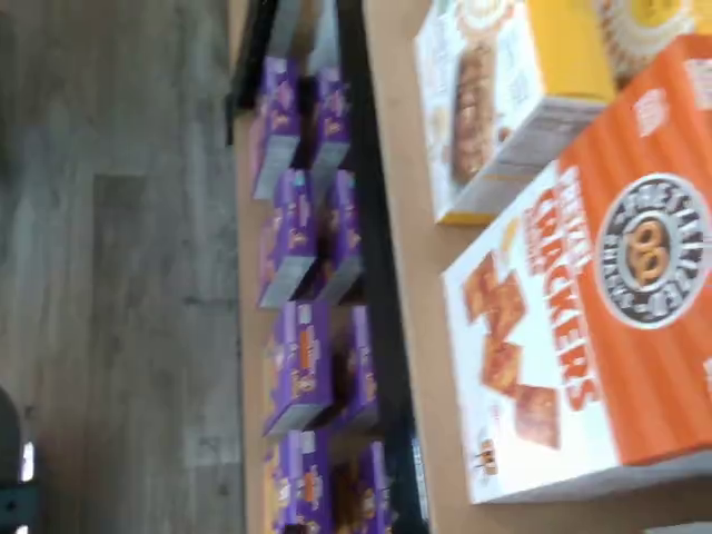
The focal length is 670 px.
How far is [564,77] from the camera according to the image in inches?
12.99

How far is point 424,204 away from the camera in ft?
1.455

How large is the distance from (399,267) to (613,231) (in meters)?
0.172

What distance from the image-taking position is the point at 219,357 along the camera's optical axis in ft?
3.615

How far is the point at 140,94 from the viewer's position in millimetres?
1267

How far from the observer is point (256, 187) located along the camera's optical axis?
1116mm

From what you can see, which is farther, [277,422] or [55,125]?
[55,125]

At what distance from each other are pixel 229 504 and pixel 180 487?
0.252ft

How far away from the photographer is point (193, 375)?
1077 millimetres

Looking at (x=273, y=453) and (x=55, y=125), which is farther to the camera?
(x=55, y=125)

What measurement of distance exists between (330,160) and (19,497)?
25.25 inches

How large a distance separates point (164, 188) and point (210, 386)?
14.61 inches

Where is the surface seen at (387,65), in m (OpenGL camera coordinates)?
(0.016, 0.154, -0.485)

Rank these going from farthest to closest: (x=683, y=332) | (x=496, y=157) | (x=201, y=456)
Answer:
(x=201, y=456)
(x=496, y=157)
(x=683, y=332)

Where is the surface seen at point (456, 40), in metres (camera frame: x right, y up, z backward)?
(0.057, 0.148, -0.419)

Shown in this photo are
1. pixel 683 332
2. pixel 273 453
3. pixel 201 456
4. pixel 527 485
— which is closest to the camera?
pixel 683 332

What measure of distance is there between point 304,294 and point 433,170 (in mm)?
671

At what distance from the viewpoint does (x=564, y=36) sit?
34.1cm

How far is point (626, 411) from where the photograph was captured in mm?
253

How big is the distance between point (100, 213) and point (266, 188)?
0.288m

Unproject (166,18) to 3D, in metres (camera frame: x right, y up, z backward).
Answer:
(-0.401, 0.524, -1.360)

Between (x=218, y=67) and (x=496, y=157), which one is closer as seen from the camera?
(x=496, y=157)

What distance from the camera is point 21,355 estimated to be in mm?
1012
